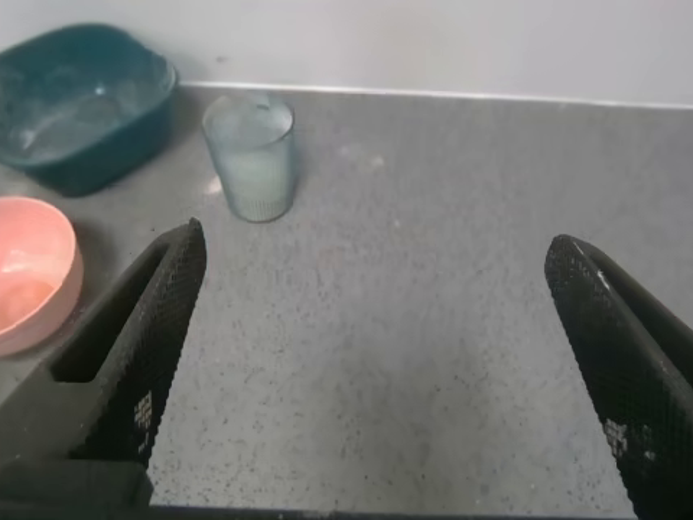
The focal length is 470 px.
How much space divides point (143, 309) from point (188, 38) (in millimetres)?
609

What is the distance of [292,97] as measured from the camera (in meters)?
0.629

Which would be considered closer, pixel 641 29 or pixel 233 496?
pixel 233 496

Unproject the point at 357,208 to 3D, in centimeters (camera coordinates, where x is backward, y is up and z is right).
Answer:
(-51.6, 5.6, 1.2)

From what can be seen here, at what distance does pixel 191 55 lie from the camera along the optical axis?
615 mm

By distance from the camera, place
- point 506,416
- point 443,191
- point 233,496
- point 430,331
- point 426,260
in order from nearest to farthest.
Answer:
point 233,496
point 506,416
point 430,331
point 426,260
point 443,191

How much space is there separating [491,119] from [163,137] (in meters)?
0.410

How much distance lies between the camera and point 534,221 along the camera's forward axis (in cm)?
51.5

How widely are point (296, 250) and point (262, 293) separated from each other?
2.39 inches

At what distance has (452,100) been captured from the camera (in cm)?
63.7

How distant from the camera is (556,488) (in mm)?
356

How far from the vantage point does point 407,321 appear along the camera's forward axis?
43.7 centimetres

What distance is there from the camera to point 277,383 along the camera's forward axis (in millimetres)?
397

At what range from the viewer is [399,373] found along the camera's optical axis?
40.6 centimetres

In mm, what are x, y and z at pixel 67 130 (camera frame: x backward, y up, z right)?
(-563, 158, -342)

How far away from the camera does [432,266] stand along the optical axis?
0.475 meters

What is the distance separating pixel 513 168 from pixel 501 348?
241mm

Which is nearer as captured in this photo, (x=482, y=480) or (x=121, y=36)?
(x=482, y=480)

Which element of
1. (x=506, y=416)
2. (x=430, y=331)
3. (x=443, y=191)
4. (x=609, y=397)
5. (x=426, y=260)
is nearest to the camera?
(x=609, y=397)

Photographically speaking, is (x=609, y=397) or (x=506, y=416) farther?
(x=506, y=416)

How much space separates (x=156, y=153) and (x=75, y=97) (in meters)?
0.138

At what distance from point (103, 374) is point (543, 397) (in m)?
0.395

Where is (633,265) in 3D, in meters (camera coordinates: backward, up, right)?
(-0.486, -0.005, 0.295)
